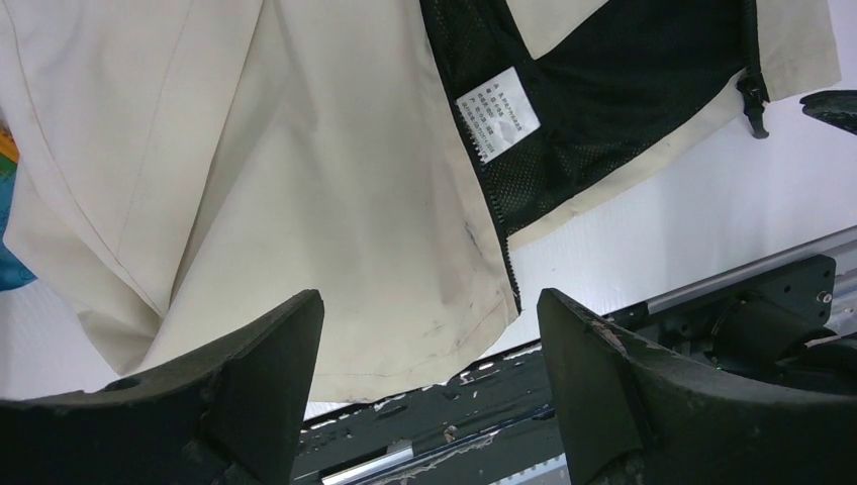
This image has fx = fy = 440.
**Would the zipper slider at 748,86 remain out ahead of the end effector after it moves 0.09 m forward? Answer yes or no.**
yes

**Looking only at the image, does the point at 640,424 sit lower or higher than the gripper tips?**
lower

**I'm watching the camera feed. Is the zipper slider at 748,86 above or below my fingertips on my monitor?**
above

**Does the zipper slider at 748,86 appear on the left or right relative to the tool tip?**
right

